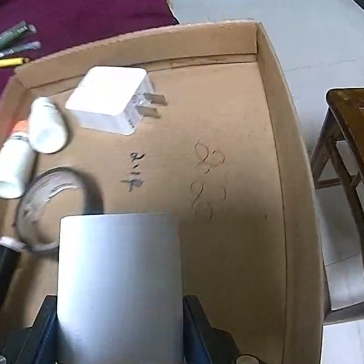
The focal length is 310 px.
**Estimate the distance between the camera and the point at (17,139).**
~20.5 centimeters

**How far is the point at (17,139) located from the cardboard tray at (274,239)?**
~18.9 centimeters

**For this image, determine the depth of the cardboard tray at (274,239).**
~15.7 centimeters

